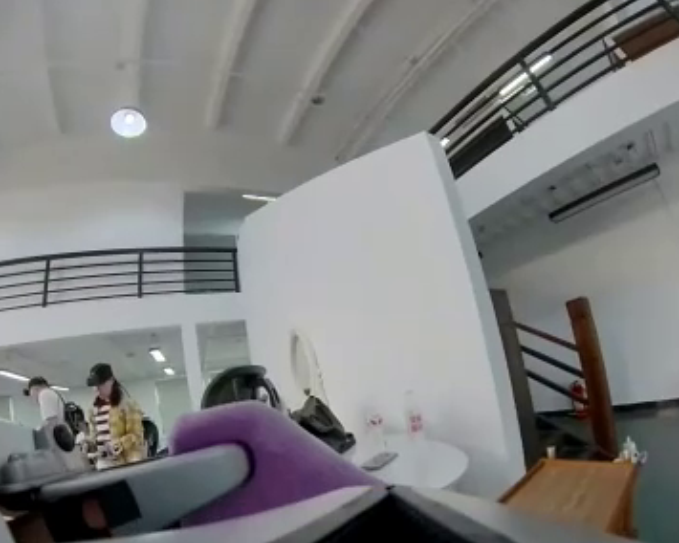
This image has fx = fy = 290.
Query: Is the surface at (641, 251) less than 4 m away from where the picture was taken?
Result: Yes.
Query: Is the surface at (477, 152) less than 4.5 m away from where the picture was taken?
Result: Yes.
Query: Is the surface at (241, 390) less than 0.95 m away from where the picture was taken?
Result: Yes.
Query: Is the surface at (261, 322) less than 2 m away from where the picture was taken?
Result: No.
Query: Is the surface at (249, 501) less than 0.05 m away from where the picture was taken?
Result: No.
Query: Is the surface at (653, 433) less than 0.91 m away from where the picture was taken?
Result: No.
